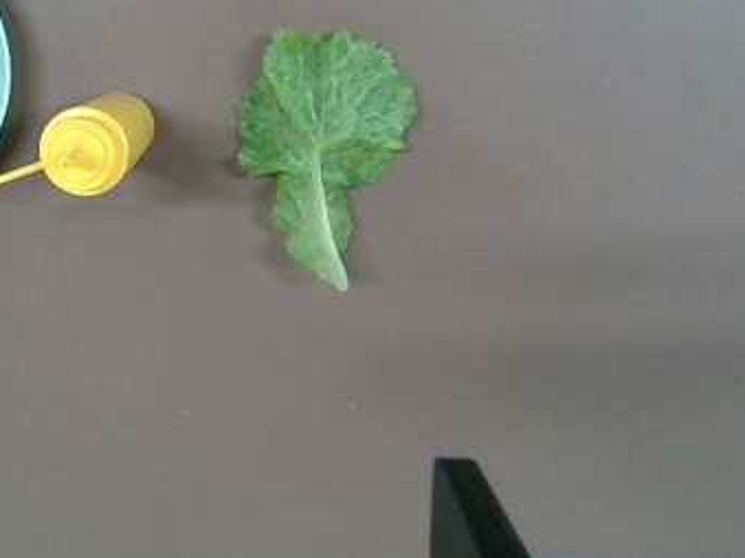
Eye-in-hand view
In the camera image, the yellow squeeze bottle near (93, 141) is present on which side of the leaf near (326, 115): right or left?
[a] right [b] left
Answer: [b]
From this camera angle, which side of the yellow squeeze bottle near (93, 141) should you avoid searching to find the leaf: left or right?
[a] right [b] left
Answer: [b]
